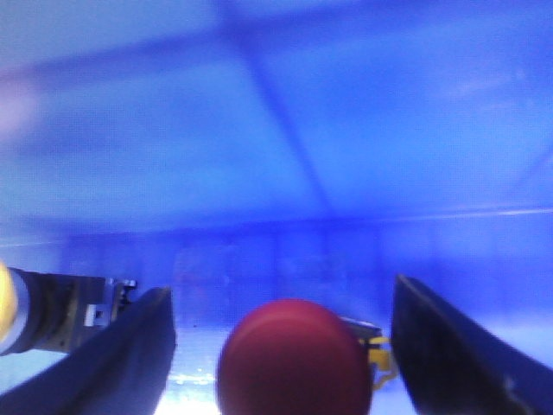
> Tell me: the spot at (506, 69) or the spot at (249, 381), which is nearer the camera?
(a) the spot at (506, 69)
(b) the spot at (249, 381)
(a)
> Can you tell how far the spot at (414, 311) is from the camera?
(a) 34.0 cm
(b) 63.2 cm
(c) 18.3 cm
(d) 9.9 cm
(d)
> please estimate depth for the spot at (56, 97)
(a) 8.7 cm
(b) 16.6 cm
(a)
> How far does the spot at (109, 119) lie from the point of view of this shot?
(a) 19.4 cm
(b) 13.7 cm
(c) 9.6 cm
(c)
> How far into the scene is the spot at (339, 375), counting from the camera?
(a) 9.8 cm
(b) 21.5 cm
(a)
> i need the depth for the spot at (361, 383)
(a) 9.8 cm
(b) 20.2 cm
(a)
